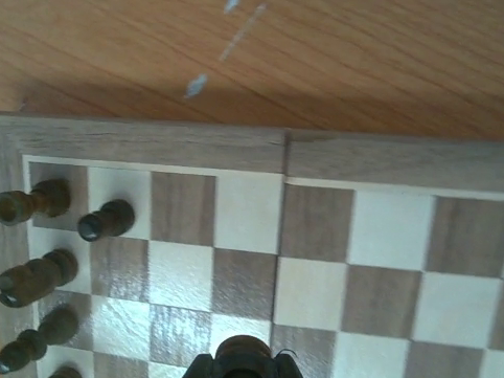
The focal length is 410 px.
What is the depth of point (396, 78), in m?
0.172
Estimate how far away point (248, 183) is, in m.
0.168
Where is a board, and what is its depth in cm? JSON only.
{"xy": [409, 264], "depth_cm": 16.4}
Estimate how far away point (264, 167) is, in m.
0.165
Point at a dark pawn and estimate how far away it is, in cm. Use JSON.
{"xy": [116, 217], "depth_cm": 17.0}
